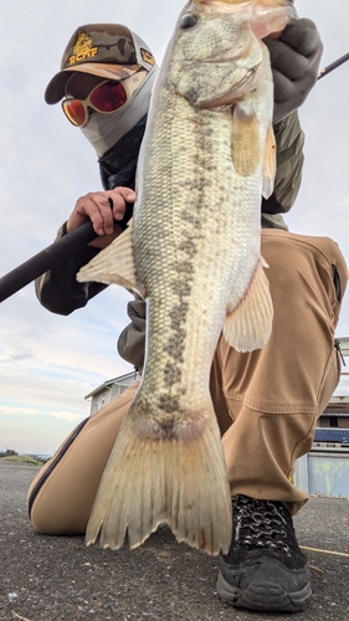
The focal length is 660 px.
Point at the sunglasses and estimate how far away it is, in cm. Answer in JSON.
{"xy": [101, 99], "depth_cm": 126.6}
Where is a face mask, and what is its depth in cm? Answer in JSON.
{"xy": [119, 118], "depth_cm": 125.8}
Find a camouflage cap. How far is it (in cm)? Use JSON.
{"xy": [101, 56], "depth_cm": 127.7}
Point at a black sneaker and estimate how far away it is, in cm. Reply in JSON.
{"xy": [263, 559], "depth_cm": 78.0}
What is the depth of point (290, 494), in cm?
83.9
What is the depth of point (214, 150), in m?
0.822
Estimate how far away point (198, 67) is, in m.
0.880
